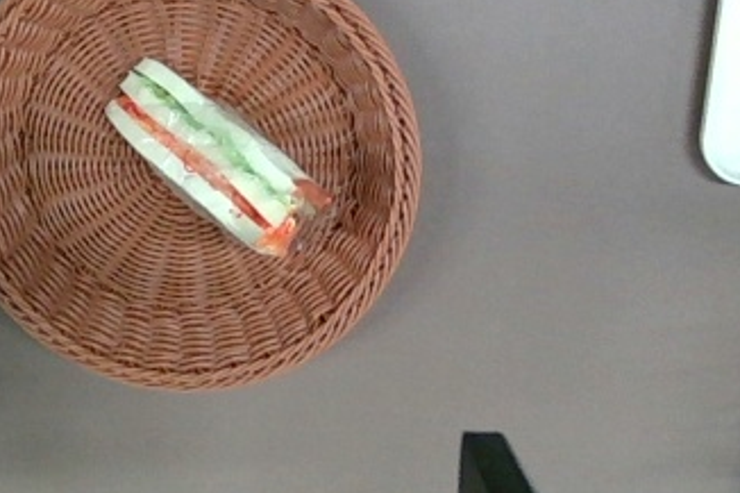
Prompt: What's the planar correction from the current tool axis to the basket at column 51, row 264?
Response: left: 13.5 cm and down: 8.7 cm

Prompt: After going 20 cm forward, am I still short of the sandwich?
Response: yes

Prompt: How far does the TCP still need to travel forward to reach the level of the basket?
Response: 41.9 cm

